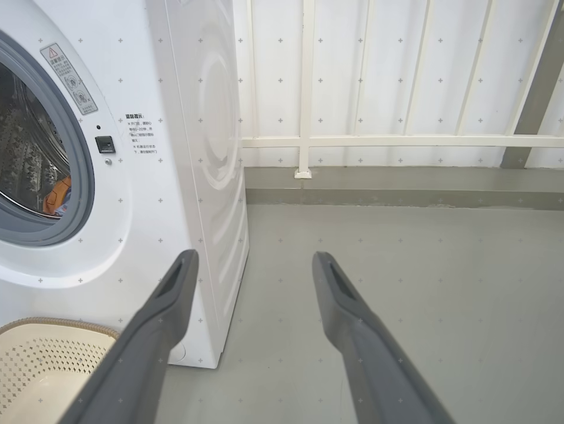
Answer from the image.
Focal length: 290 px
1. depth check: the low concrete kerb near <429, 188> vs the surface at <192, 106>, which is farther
the low concrete kerb near <429, 188>
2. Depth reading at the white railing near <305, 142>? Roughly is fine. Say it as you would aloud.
one thousand one hundred forty-four millimetres
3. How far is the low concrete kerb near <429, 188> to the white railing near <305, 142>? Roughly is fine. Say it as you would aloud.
four hundred eighty-five millimetres
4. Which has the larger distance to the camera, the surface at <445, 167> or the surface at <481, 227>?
the surface at <445, 167>
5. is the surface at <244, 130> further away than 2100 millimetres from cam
no
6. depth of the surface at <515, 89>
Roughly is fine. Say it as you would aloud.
one thousand eighty millimetres
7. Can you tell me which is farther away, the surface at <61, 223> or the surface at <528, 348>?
the surface at <528, 348>
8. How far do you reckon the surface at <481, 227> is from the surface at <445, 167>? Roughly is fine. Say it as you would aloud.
three hundred seventy-eight millimetres
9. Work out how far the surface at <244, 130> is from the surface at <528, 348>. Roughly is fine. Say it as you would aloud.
one thousand twenty-five millimetres
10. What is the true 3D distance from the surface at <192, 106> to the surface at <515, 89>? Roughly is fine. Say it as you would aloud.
one thousand two hundred eight millimetres
